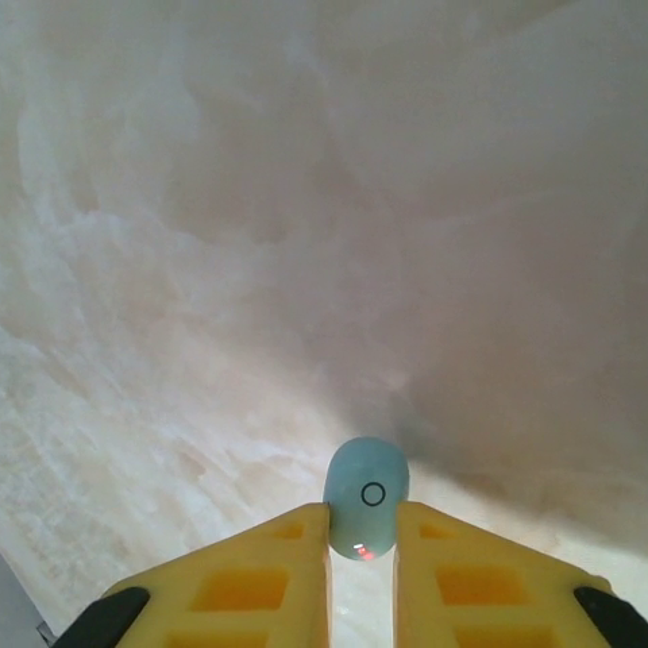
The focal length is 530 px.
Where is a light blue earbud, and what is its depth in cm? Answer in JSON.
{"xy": [367, 471], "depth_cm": 9.3}
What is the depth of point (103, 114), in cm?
10.9
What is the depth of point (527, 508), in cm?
9.2
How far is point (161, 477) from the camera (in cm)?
17.7
